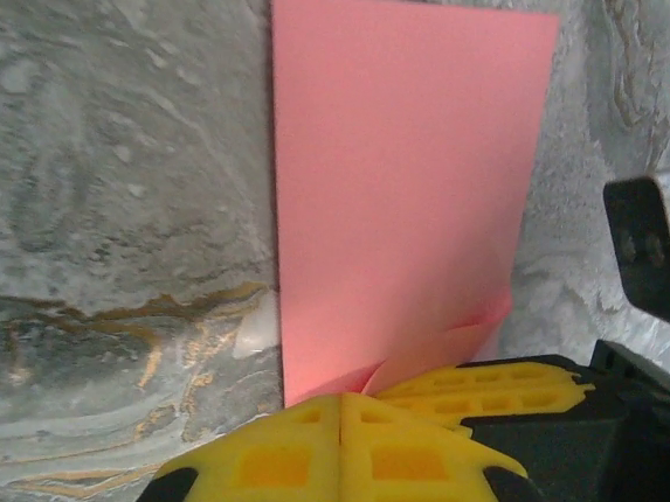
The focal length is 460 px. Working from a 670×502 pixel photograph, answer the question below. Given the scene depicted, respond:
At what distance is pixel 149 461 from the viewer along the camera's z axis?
106 millimetres

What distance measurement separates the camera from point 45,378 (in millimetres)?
85

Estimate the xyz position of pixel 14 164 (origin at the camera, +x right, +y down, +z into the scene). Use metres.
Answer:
(-0.050, -0.014, 0.071)

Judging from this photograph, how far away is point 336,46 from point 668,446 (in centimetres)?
12.1

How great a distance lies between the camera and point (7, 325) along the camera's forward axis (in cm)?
7.8

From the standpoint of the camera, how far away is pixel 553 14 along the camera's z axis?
0.14 meters

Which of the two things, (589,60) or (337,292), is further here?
(589,60)

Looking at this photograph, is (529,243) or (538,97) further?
(529,243)

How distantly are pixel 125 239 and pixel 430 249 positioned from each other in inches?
3.40

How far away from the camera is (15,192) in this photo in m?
0.07

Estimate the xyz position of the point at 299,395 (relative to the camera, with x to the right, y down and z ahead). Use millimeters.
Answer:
(-10, 40, 127)

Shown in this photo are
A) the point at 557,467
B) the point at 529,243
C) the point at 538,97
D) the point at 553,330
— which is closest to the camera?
the point at 557,467

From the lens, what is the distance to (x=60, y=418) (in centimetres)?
9.0

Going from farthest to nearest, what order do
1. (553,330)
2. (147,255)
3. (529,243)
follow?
(553,330) → (529,243) → (147,255)

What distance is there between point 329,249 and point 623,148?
15.0 cm

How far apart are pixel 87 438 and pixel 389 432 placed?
65mm

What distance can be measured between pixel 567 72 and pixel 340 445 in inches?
5.52

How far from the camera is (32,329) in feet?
0.27

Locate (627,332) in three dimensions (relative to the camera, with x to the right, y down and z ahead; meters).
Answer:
(0.178, 0.050, 0.279)

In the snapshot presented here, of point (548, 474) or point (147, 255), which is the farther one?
point (548, 474)

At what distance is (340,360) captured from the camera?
13.2cm

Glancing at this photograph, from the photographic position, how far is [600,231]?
0.676 feet

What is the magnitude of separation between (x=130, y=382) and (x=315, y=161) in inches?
2.44
